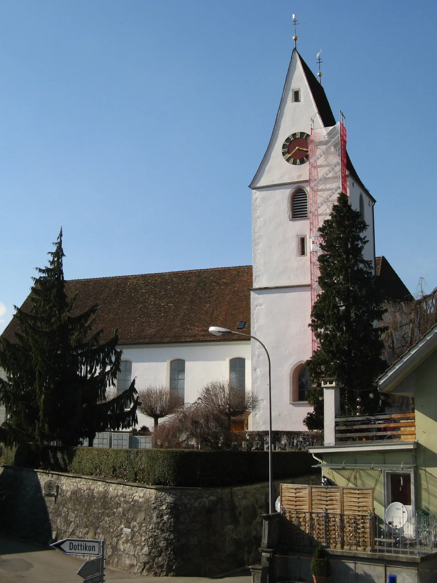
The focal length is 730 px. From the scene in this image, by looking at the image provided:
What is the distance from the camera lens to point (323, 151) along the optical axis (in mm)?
33698

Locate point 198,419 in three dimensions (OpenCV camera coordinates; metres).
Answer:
(-0.78, 4.99, 28.51)

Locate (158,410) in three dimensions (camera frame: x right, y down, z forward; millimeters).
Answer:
(-2770, 5452, 33511)

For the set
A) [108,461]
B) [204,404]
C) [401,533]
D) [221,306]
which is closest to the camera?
[401,533]

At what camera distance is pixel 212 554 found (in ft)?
69.7

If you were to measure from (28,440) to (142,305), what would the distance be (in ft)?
48.0

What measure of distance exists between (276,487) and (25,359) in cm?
1061

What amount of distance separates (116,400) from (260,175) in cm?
1389

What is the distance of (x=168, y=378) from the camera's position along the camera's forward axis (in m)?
36.7

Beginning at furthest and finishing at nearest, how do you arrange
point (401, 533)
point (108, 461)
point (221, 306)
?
point (221, 306)
point (108, 461)
point (401, 533)

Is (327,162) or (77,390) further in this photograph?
(327,162)

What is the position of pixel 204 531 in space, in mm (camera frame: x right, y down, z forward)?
(-405, 6997, 21233)

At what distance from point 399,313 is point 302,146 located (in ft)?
34.7

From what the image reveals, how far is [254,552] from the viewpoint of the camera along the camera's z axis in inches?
882

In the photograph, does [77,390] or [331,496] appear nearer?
[331,496]

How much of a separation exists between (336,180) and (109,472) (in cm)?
1674

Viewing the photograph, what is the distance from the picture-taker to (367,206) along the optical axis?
121ft

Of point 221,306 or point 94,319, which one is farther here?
point 221,306

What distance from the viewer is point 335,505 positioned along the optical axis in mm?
16827

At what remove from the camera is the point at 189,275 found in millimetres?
41467

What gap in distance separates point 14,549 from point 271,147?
21659 mm

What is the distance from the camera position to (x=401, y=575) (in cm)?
1524

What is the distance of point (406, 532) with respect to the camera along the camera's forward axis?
54.3 feet
